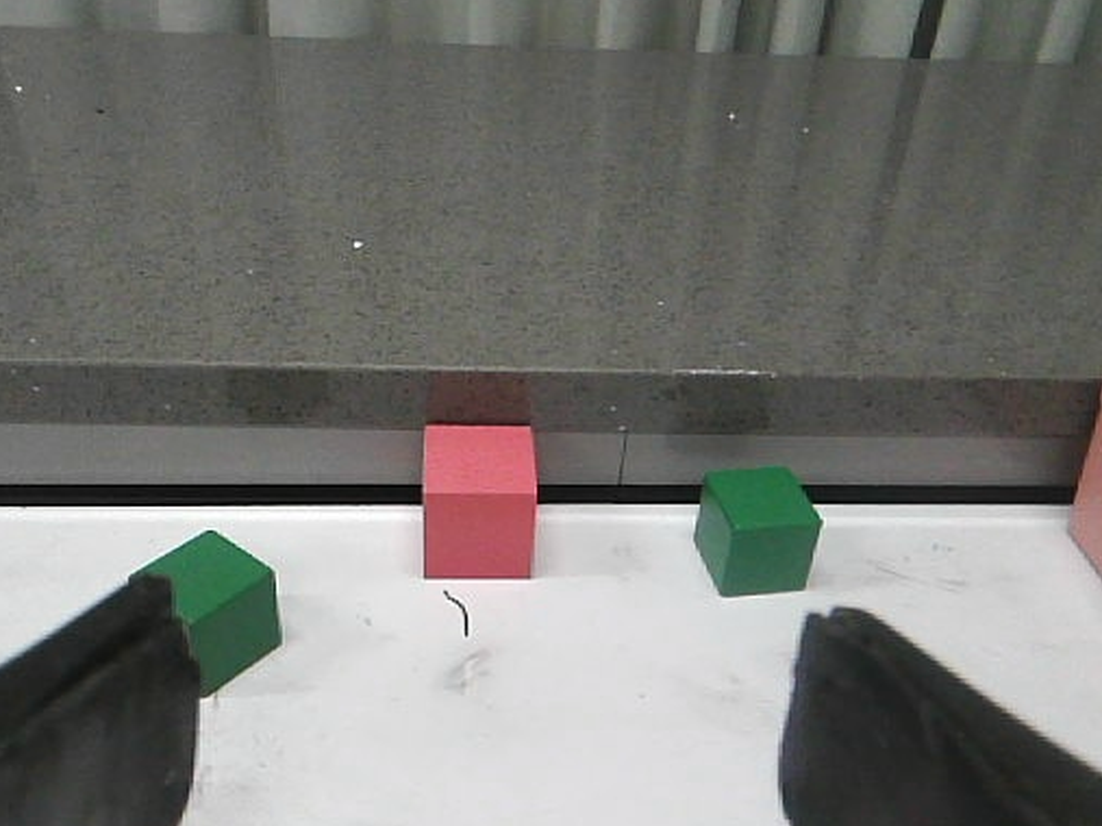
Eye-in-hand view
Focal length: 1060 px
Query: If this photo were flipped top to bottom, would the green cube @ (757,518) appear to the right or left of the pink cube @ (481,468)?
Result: Right.
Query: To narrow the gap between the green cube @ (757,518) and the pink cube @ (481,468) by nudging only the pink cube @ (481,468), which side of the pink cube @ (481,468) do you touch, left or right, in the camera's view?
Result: Left.
